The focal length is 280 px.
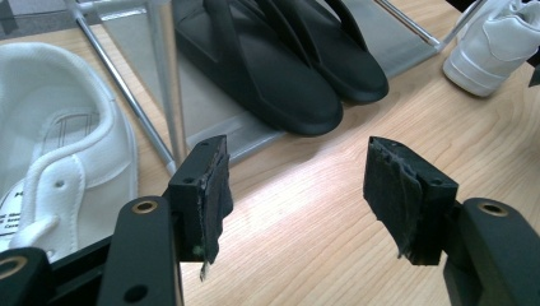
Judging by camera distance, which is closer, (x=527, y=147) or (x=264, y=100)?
(x=264, y=100)

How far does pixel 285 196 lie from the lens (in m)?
0.262

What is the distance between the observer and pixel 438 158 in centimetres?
33.5

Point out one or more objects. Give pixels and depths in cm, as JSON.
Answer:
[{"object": "rack post", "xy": [166, 77], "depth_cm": 13.1}, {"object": "sneaker", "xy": [56, 158], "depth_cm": 13.4}, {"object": "slippers", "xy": [280, 65], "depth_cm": 29.9}]

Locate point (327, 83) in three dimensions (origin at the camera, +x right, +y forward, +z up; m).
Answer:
(0.063, 0.303, 0.076)

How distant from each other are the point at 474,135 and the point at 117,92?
0.444 metres

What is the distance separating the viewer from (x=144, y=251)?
0.179 ft

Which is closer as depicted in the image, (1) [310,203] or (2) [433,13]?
(1) [310,203]

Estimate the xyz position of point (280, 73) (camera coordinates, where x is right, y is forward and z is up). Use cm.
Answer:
(1.1, 29.3, 8.4)

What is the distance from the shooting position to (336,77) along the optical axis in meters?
0.312

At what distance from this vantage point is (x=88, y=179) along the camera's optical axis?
148 mm

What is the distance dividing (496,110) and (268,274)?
1.401ft

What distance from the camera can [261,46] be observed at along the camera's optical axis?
0.310m

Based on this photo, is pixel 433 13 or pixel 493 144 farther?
pixel 433 13

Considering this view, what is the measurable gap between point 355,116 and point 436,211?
281mm

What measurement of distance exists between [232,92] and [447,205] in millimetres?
244

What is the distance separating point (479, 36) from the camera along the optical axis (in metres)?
0.374

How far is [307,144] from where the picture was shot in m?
0.300
